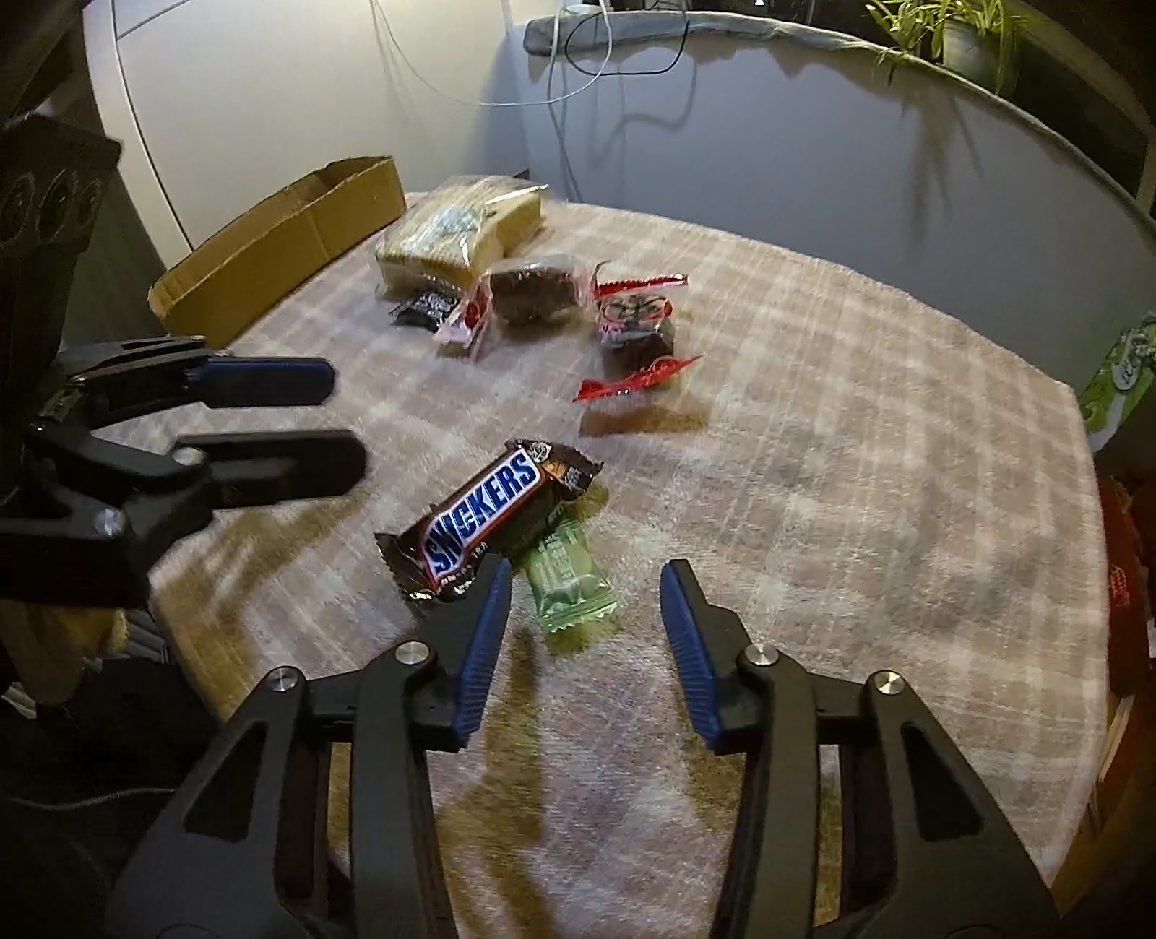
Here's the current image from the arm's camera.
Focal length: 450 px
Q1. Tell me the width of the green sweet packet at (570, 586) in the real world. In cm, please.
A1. 2.3 centimeters.

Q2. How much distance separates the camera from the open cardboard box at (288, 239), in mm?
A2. 275 millimeters.

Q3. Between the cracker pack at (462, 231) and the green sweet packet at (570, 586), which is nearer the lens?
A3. The green sweet packet.

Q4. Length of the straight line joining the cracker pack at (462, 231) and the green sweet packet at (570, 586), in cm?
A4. 22.4 centimeters.

